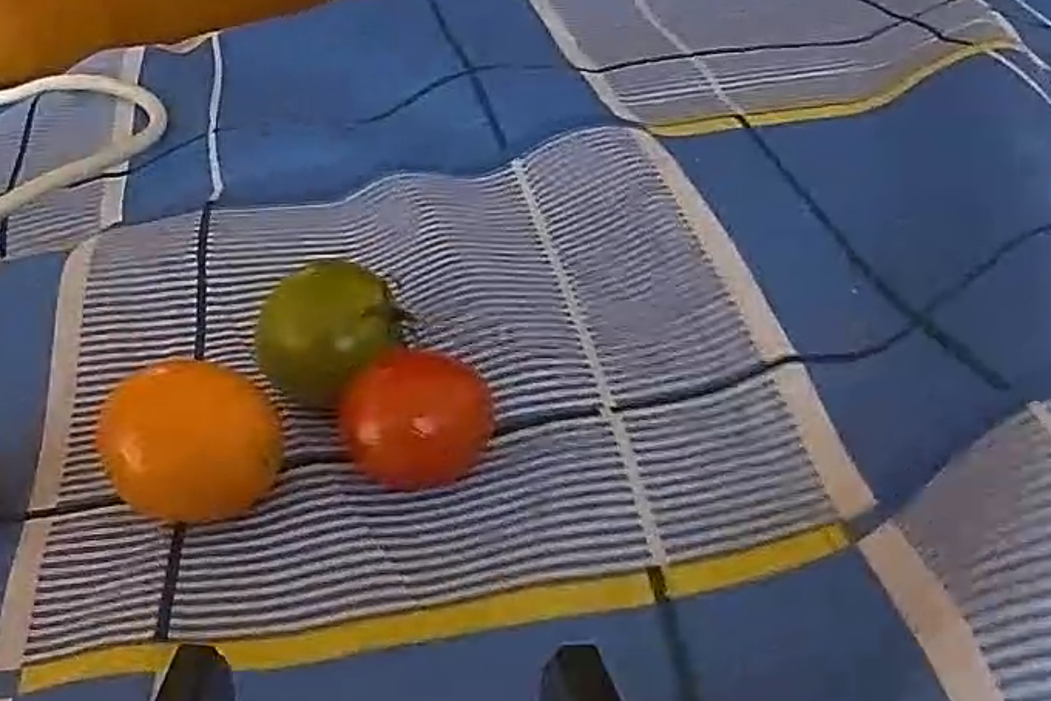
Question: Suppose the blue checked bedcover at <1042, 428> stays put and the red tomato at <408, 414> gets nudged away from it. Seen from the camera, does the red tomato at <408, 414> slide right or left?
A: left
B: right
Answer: A

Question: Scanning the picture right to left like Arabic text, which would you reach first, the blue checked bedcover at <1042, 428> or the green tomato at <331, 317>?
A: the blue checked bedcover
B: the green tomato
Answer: A

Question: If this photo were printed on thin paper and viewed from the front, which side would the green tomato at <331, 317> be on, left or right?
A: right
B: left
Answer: B

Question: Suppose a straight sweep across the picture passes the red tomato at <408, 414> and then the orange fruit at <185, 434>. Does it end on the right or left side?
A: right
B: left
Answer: B

